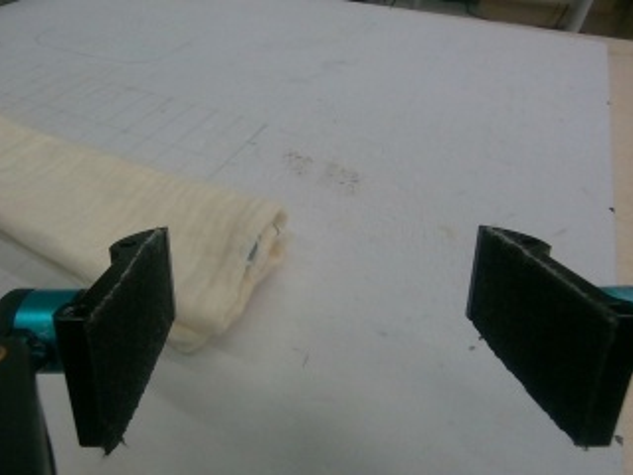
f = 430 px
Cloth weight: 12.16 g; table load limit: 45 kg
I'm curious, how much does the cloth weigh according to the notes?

12.16 g

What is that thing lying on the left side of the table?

A folded cream cloth

what is distance between point [459, 179] and the cloth seen at [36, 187]
Answer in a sentence.

It comes to 22.1cm.

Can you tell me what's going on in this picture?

A robot gripper's two open black fingers are held over a white tabletop where a folded cream cloth lies to the left.

Give the depth of point [452, 220] relative to the camera. Tell me briefly.

Somewhere near 21.9cm.

Estimate the camera's range to the cloth seen at [36, 187]. Answer in a sentence.

It's 20.0cm away.

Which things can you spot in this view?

A folded cream cloth, a marked white tabletop, and two black gripper fingers with teal parts.

